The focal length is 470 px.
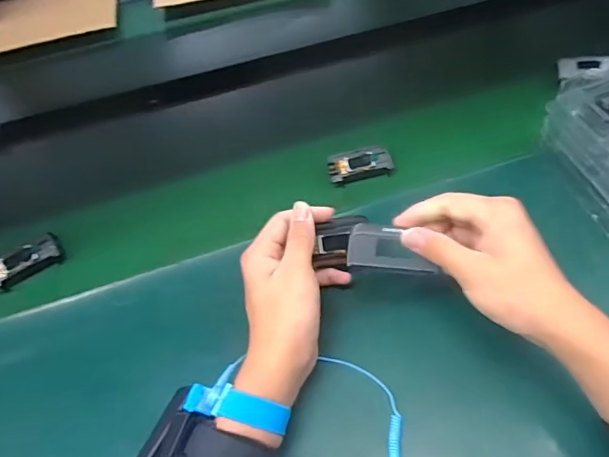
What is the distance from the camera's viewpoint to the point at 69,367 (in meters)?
0.453

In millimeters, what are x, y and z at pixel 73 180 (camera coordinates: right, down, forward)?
(-392, -84, 896)

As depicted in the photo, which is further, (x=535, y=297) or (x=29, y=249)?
(x=29, y=249)

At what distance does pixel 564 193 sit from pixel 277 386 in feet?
1.160

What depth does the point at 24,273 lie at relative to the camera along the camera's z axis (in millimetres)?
543

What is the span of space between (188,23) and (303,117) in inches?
14.83

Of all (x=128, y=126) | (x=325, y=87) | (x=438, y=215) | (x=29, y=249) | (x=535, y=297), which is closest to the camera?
(x=535, y=297)

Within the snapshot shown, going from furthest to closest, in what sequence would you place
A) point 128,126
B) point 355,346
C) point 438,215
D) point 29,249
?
1. point 128,126
2. point 29,249
3. point 355,346
4. point 438,215

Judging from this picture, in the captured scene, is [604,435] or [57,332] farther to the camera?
[57,332]

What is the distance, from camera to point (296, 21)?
87.9 cm

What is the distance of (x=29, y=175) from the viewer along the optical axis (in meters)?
0.827

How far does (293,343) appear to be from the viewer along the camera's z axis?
14.27 inches

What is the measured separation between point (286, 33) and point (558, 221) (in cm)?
62.0

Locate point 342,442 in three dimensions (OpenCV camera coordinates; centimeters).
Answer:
(3.2, 16.7, 36.7)

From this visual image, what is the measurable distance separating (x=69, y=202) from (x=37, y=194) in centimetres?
5.6

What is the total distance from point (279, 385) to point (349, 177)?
0.255 meters

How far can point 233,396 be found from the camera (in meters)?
0.359

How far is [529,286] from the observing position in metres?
0.309

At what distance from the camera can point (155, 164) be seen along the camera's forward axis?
1019 millimetres

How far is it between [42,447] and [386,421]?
287 mm

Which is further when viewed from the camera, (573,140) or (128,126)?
(128,126)

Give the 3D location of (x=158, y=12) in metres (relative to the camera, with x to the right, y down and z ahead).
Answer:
(-0.247, -0.378, 0.876)

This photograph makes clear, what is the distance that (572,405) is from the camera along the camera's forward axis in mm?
342
